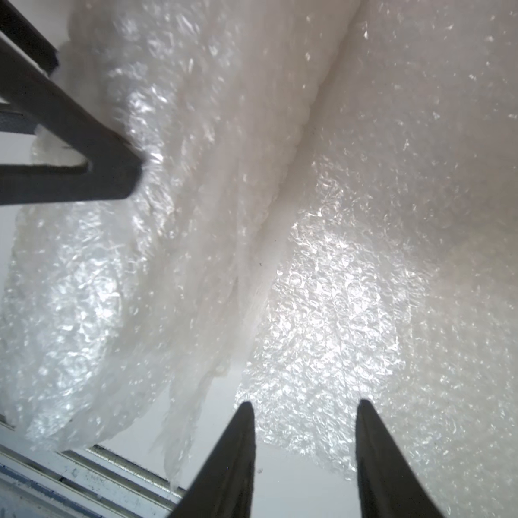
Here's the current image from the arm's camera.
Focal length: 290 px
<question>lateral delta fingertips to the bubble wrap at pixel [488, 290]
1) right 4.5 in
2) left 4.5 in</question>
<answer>1</answer>
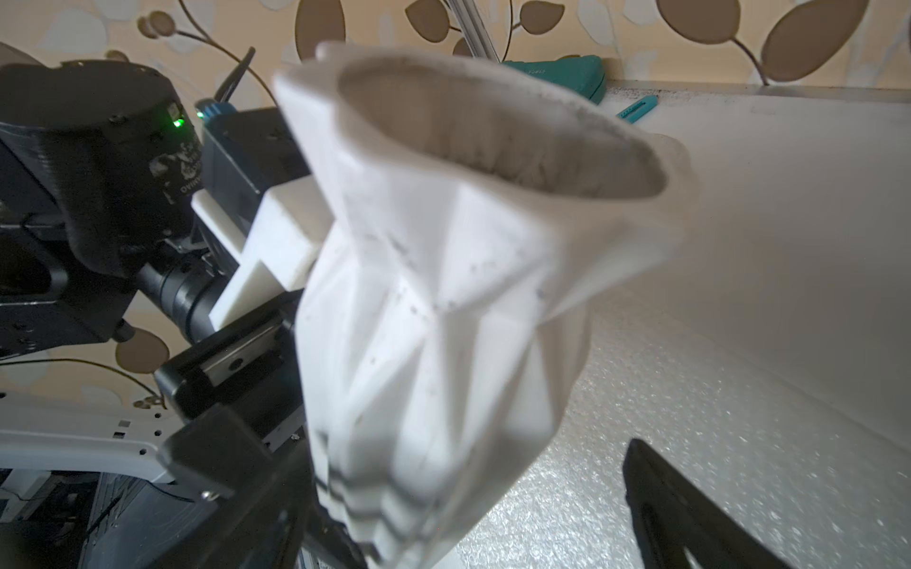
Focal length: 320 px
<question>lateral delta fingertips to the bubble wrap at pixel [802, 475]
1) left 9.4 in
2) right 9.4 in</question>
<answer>2</answer>
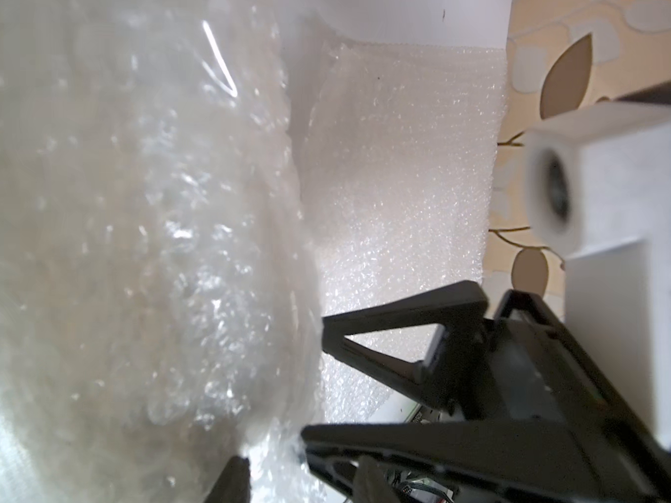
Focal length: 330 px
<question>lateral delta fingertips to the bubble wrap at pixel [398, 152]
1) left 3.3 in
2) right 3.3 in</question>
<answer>2</answer>
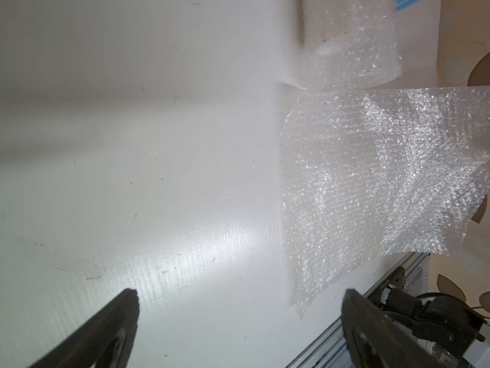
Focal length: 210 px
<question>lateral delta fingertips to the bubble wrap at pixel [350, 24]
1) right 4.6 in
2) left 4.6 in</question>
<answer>1</answer>
